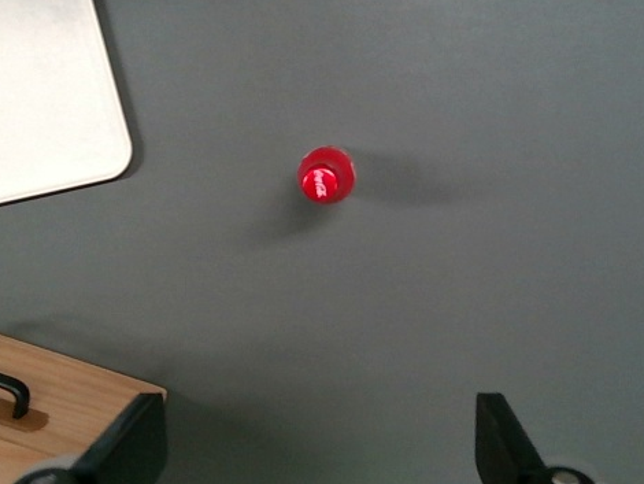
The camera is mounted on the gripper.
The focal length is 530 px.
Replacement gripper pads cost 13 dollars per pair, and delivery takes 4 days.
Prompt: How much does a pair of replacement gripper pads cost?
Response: 13 dollars

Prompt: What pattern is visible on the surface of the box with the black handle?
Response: Wood grain

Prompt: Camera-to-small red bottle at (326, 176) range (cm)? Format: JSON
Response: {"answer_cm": 41.3}

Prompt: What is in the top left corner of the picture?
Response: It is a flat, pale panel or board with a rounded corner.

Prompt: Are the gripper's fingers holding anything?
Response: No, they're empty.

